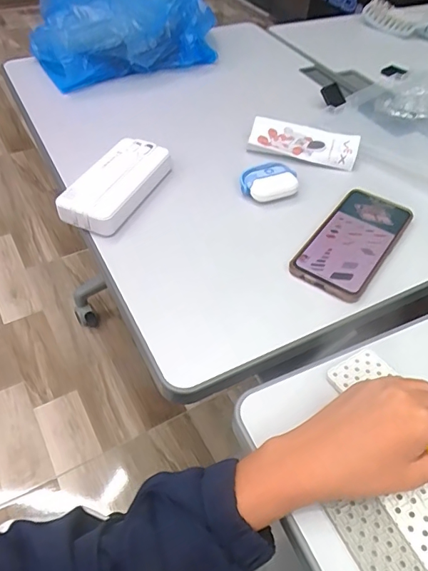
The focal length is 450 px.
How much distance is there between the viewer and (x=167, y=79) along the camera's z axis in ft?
2.515

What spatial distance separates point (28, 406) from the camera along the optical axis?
1005mm

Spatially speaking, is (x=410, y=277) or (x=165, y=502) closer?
(x=165, y=502)

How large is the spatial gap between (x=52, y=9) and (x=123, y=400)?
761 mm

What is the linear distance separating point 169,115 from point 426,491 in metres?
0.746

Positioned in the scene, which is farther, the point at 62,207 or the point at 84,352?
the point at 84,352

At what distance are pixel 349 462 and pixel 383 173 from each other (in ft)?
1.324

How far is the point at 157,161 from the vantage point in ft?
1.706

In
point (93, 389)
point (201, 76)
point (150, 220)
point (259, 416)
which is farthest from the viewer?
point (93, 389)

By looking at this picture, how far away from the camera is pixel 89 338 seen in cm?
114.1

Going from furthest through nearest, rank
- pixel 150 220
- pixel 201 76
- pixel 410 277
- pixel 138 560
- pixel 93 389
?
pixel 93 389 → pixel 201 76 → pixel 150 220 → pixel 410 277 → pixel 138 560

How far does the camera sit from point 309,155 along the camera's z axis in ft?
1.885

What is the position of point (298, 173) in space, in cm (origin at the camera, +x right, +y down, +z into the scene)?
(10.2, -13.4, 54.8)

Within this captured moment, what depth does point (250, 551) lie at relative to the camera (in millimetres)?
294

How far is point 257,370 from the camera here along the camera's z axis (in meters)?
0.402

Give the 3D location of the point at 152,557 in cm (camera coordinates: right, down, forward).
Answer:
(-4.0, 17.7, 29.6)

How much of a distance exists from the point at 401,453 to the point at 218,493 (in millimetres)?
123

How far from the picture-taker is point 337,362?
0.393 metres

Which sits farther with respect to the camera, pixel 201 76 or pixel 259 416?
pixel 201 76

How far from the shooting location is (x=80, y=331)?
114.4cm

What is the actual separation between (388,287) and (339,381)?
0.125 meters

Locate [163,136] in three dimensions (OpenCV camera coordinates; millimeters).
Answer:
(-99, -294, 898)

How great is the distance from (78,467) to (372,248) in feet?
2.524
